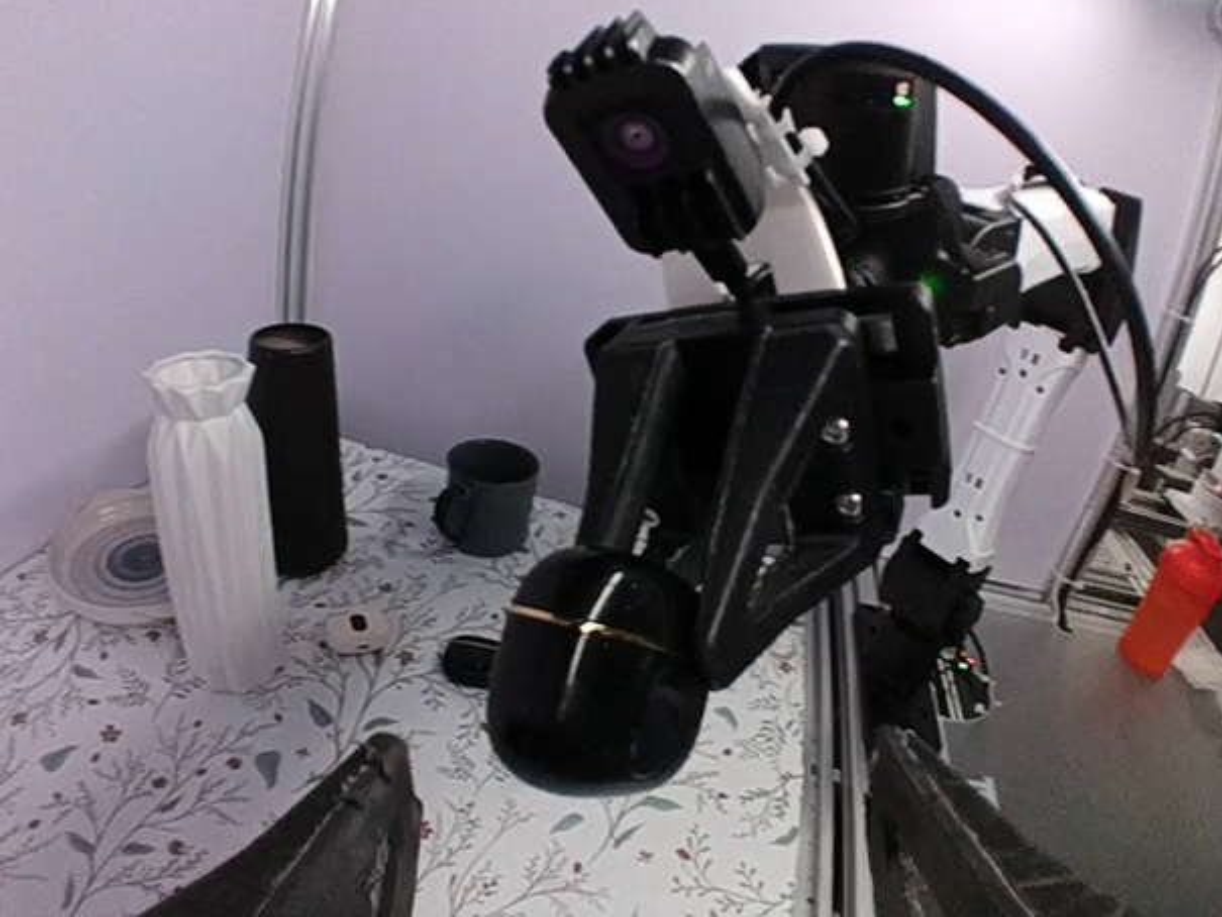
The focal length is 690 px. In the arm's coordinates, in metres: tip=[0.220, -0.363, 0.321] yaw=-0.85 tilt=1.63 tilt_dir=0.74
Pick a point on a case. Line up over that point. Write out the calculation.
Case: at (596, 667)
Going straight down, the gripper lands: below the picture
Gap right in the picture ≈ -0.009 m
Gap up in the picture ≈ 0.011 m
Picture right, in the arm's axes = (cos(yaw), sin(yaw)) = (cos(-0.85), sin(-0.85)) = (0.660, -0.751)
Picture up, in the arm's axes = (-sin(yaw), cos(yaw)) = (0.751, 0.660)
Move = gap right × picture right + gap up × picture up = -0.009 × (0.660, -0.751) + 0.011 × (0.751, 0.660) = (0.002, 0.014) m
Target = tip + move = (0.220, -0.363) + (0.002, 0.014) = (0.222, -0.349) m
Distance to move = √(0.002² + 0.014²) = 0.014 m
Lined up before moving (within 0.02 m)? 0.014 < 0.02, so yes
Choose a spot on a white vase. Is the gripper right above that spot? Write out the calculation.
White vase: at (213, 514)
Going straight down, the gripper lands: below the picture
Gap right in the picture ≈ -0.240 m
Gap up in the picture ≈ 0.248 m
Picture right, in the arm's axes = (cos(yaw), sin(yaw)) = (cos(-0.85), sin(-0.85)) = (0.660, -0.751)
Picture up, in the arm's axes = (-sin(yaw), cos(yaw)) = (0.751, 0.660)
Move = gap right × picture right + gap up × picture up = -0.240 × (0.660, -0.751) + 0.248 × (0.751, 0.660) = (0.028, 0.344) m
Target = tip + move = (0.220, -0.363) + (0.028, 0.344) = (0.248, -0.019) m
Distance to move = √(0.028² + 0.344²) = 0.345 m
Lined up (within 0.02 m)? 0.345 ≥ 0.02, so no
